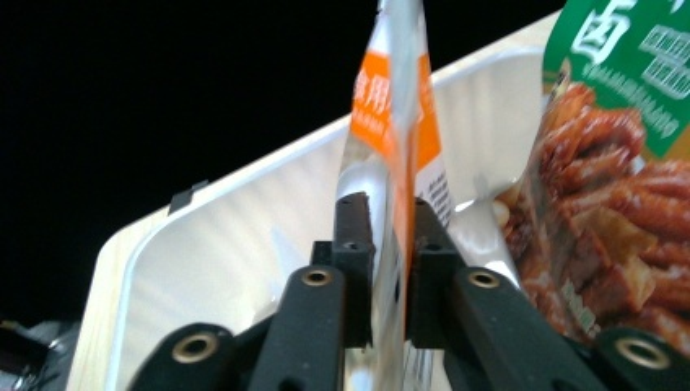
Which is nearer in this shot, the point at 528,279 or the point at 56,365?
the point at 528,279

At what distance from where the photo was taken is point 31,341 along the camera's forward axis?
1.045 metres

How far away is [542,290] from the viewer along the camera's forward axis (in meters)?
0.171

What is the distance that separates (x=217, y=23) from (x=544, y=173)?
728mm

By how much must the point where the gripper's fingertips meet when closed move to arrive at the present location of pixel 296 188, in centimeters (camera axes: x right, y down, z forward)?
(-3.5, -1.1, 8.3)

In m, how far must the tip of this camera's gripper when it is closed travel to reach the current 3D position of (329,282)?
0.047

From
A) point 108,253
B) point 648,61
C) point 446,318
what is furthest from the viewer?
point 108,253

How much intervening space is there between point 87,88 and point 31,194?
0.992 ft

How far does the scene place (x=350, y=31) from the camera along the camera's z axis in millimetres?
802

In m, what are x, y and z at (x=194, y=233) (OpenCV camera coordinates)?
(-0.079, 0.020, 0.186)

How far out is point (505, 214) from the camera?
8.88 inches

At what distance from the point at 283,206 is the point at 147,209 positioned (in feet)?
2.819

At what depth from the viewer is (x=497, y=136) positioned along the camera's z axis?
0.221 metres

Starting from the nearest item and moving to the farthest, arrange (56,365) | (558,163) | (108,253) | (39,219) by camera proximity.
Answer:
(558,163) < (108,253) < (39,219) < (56,365)

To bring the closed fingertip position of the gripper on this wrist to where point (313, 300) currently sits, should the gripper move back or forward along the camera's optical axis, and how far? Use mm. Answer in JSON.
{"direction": "back", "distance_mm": 50}

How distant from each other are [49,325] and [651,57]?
4.902 ft

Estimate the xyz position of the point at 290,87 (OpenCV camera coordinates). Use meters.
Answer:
(-0.128, -0.255, 0.835)

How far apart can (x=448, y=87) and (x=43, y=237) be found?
1.063m

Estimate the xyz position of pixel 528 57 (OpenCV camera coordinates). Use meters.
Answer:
(0.099, -0.074, 0.190)

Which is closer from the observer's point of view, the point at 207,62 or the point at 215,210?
the point at 215,210

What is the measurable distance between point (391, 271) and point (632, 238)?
0.089m

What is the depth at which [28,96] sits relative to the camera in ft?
2.282

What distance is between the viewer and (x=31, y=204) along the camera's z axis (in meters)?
0.817

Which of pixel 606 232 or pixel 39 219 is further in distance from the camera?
pixel 39 219

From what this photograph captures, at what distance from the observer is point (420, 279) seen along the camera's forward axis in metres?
0.074

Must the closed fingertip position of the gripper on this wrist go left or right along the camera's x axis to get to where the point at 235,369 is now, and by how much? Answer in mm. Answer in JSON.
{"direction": "left", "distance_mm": 26}

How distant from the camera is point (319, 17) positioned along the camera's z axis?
2.497ft
